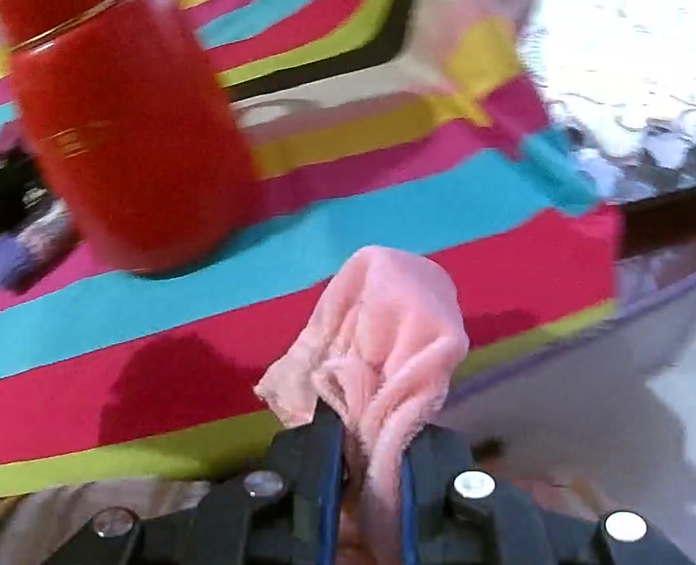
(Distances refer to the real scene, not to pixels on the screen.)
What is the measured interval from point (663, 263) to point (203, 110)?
1.064 meters

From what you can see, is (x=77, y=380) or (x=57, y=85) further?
(x=77, y=380)

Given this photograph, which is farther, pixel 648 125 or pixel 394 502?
pixel 648 125

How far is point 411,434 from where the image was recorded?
94 millimetres

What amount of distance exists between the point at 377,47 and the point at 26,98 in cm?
32.9

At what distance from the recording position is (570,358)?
229 mm

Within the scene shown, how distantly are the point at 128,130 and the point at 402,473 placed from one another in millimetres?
226

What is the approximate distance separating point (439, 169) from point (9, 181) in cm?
34.7

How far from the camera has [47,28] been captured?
19.5cm

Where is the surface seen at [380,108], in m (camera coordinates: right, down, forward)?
(0.025, -0.139, 0.382)

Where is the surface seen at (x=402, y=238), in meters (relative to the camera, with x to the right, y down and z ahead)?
(0.032, -0.026, 0.291)

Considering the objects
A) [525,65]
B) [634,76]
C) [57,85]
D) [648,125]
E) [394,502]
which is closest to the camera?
[394,502]

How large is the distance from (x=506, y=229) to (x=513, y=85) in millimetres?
109

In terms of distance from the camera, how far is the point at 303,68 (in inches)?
18.07

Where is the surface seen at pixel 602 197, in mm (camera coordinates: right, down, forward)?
(164, -54, 288)

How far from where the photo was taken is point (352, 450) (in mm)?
97

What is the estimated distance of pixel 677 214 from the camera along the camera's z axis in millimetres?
1016

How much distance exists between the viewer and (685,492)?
0.244m

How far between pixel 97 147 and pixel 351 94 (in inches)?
9.26

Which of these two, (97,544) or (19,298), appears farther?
(19,298)

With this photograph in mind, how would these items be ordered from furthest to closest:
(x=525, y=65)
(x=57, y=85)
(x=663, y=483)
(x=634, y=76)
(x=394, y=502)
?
(x=634, y=76) > (x=525, y=65) > (x=663, y=483) > (x=57, y=85) > (x=394, y=502)

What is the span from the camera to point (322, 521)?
0.072 metres

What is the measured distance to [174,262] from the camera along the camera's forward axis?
301mm
